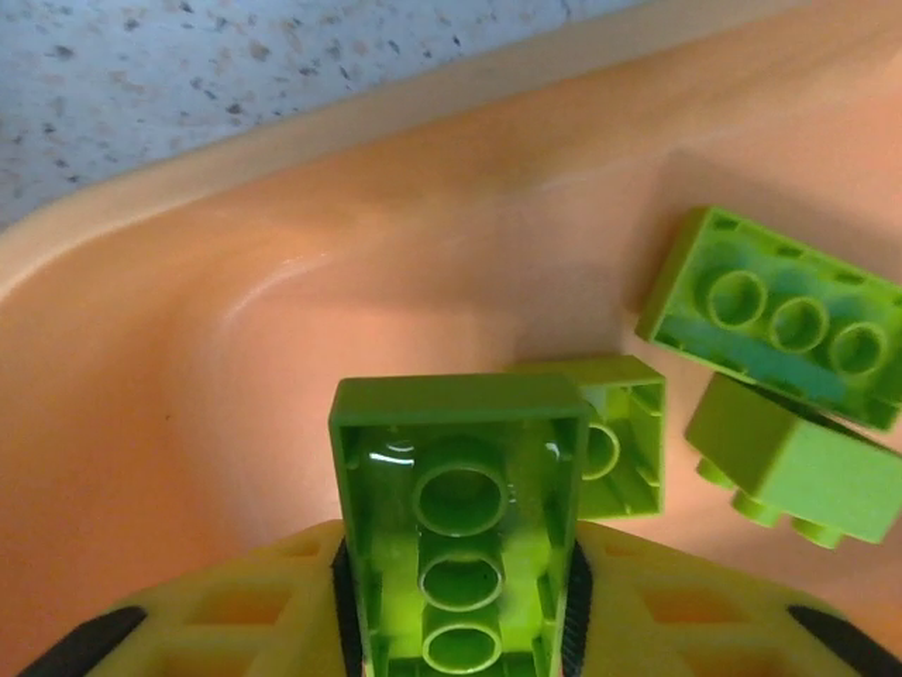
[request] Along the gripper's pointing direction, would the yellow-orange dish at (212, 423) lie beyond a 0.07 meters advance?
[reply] no
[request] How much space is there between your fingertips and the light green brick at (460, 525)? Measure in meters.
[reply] 0.016
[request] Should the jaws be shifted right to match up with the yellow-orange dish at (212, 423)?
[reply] no
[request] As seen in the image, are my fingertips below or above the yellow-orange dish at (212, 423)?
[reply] below
